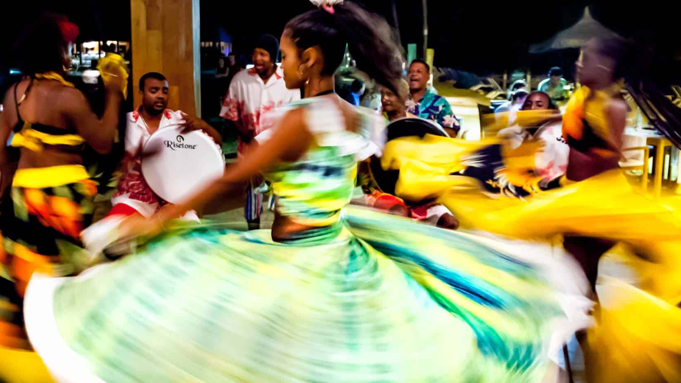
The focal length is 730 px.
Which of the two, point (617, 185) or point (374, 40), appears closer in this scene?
point (374, 40)

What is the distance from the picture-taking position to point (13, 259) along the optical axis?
2.75 m

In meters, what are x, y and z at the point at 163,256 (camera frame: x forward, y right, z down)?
(2.36, -0.57, 0.21)

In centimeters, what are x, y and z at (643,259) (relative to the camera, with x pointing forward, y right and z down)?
(293, 120, 27)

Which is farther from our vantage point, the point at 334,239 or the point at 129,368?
the point at 334,239

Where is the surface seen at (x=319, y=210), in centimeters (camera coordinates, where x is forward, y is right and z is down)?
(241, -7, 6)

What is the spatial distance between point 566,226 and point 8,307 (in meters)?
2.19

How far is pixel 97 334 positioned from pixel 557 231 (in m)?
1.89

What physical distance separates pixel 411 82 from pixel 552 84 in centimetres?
418

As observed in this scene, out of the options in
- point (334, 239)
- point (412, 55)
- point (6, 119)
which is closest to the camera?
point (334, 239)

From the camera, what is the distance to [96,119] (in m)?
3.08

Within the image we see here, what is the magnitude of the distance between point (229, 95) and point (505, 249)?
12.7 feet

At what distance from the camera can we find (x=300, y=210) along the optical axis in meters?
2.41

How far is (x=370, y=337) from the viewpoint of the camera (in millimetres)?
2145

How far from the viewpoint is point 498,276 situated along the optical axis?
2.60m

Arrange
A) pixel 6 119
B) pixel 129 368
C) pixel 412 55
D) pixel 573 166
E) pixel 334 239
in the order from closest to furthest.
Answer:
1. pixel 129 368
2. pixel 334 239
3. pixel 6 119
4. pixel 573 166
5. pixel 412 55

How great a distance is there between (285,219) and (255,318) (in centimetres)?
42

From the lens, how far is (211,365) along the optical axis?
2040 millimetres

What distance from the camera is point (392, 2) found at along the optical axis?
14.9 meters

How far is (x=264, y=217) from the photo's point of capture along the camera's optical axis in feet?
24.8

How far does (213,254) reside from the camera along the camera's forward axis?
2.37 metres

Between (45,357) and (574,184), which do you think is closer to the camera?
(45,357)

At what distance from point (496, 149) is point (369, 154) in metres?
1.16
